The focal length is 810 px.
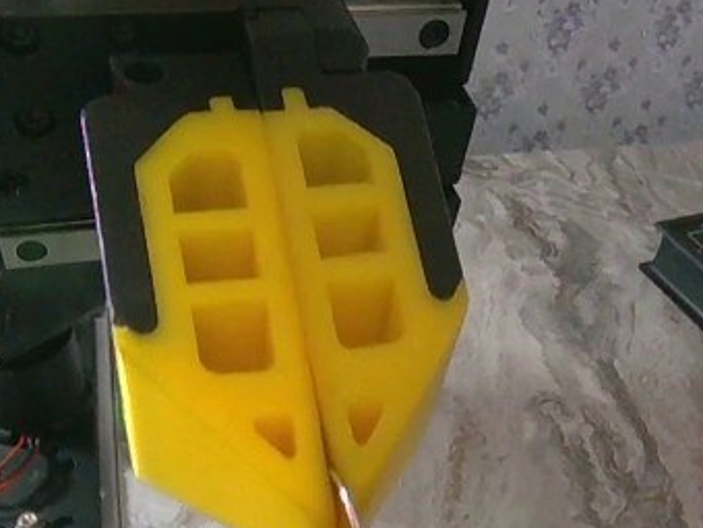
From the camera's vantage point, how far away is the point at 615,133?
870 mm

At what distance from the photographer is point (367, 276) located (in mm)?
115

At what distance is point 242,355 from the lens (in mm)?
113

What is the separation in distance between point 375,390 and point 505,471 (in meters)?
0.393

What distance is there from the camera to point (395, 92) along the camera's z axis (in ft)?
0.430

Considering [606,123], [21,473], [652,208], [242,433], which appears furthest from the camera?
[606,123]

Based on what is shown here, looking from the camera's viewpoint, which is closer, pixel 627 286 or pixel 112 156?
pixel 112 156

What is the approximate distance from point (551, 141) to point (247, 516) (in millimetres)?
793

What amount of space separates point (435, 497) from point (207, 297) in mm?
378

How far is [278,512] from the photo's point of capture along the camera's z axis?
0.104 meters

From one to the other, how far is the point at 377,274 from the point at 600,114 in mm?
791

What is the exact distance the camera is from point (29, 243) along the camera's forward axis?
0.162 m

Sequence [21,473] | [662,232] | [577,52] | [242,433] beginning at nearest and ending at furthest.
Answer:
[242,433] < [21,473] < [662,232] < [577,52]

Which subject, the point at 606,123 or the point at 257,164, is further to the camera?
the point at 606,123

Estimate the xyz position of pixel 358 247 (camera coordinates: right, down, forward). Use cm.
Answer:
(0.1, -0.2, 12.3)

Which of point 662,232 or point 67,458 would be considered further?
point 662,232

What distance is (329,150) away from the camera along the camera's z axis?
12.6cm

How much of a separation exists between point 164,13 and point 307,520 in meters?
0.083

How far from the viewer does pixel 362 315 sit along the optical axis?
117mm

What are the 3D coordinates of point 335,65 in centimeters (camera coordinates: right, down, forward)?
(-0.2, -3.1, 13.2)

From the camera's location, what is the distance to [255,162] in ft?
0.392

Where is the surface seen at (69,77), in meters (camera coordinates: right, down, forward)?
(-0.046, -0.030, 0.134)
